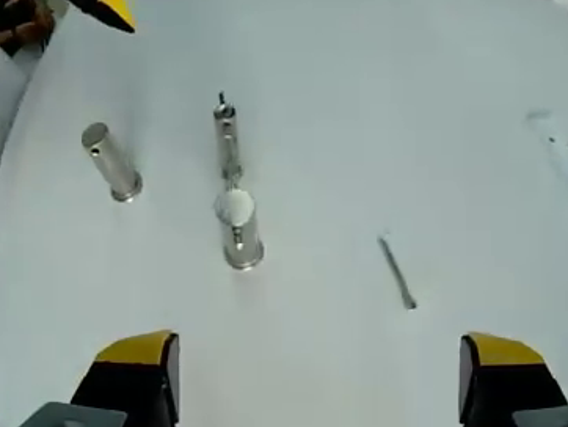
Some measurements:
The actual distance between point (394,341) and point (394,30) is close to 35 centimeters.
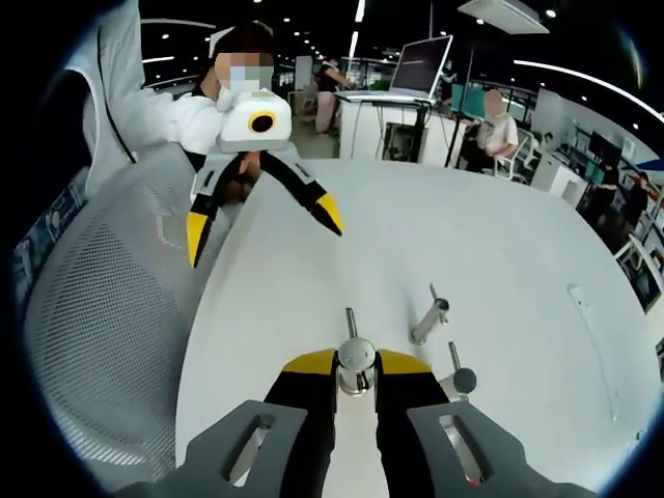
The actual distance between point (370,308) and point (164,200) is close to 29 centimeters.
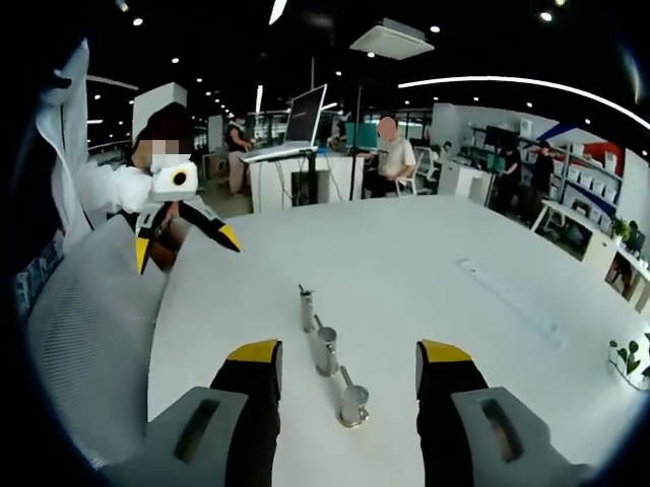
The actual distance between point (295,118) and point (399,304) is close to 87 centimeters.
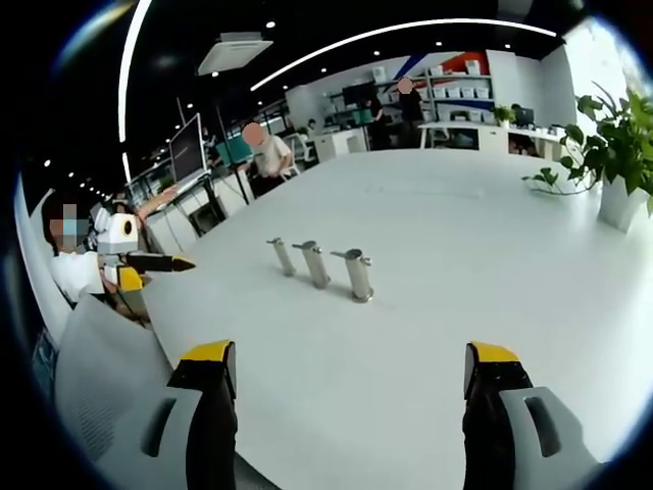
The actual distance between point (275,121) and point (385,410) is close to 604 centimeters.
